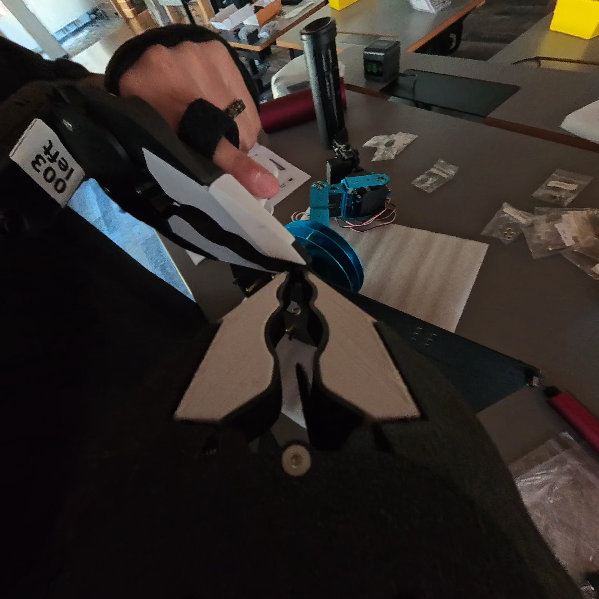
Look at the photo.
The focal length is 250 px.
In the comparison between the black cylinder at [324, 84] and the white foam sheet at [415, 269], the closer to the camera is the white foam sheet.
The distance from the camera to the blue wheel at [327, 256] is 25.3 centimeters.
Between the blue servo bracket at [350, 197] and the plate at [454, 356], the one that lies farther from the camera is the blue servo bracket.
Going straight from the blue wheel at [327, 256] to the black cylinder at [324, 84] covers 37.5 centimeters.
